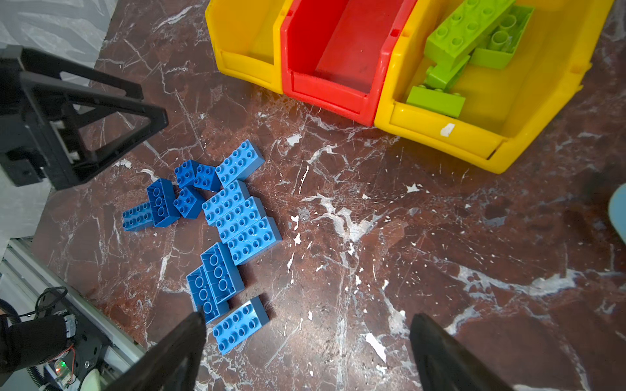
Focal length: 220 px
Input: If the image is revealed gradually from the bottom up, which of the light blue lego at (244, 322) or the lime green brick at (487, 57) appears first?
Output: The light blue lego.
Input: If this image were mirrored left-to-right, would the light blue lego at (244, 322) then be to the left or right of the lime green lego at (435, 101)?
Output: Right.
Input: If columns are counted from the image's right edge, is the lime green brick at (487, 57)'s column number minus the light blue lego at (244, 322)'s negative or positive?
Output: Negative.
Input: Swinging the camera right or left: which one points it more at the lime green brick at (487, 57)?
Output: Right.
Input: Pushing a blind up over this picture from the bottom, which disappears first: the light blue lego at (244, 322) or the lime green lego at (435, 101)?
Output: The light blue lego.
